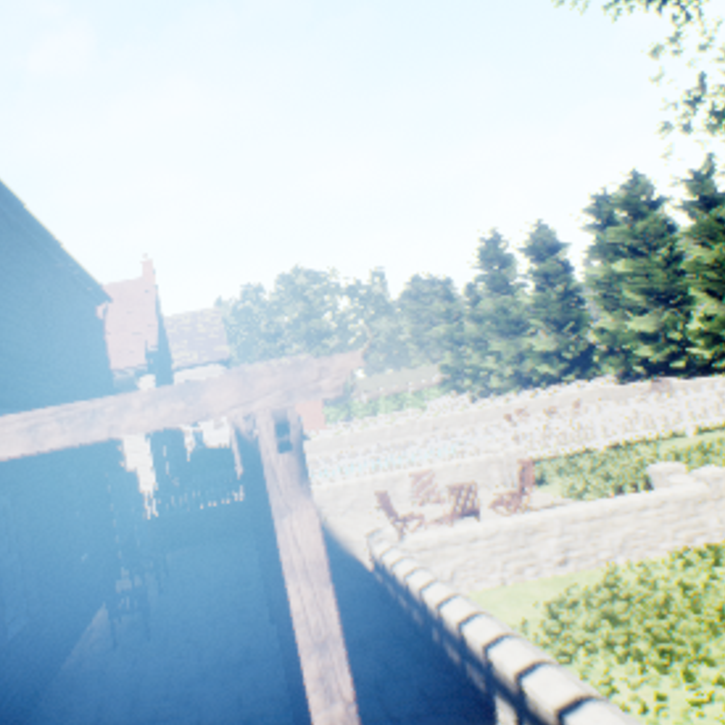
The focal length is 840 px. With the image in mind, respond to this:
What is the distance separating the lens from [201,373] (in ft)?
192

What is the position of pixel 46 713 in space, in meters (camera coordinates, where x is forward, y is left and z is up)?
(9.92, 3.80, -4.15)

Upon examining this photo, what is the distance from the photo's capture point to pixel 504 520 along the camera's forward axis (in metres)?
13.4

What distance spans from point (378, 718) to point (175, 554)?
1292 centimetres

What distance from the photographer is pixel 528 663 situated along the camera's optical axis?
23.0 feet

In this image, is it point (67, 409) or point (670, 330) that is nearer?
point (67, 409)

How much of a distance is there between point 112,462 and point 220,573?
4858mm

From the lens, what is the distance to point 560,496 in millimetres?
20264

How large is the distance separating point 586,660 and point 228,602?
655cm

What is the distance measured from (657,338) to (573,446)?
23.9 m

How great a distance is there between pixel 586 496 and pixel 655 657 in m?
10.6

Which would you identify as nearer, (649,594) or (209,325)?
(649,594)

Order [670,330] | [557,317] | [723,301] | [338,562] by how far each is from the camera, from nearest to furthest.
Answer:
[338,562]
[723,301]
[670,330]
[557,317]

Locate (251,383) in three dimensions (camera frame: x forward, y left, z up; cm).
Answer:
(331, 45, -8)

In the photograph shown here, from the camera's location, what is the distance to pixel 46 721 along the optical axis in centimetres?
964

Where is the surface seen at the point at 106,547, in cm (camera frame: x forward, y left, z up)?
(1750, 546, -387)

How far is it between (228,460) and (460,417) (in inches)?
572

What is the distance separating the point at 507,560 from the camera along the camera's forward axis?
13.4 metres

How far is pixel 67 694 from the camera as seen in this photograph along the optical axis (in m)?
10.5

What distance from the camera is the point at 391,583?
1217 cm

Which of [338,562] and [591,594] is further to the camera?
[338,562]

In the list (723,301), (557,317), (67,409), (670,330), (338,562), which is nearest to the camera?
(67,409)

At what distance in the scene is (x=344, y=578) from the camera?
49.4 feet
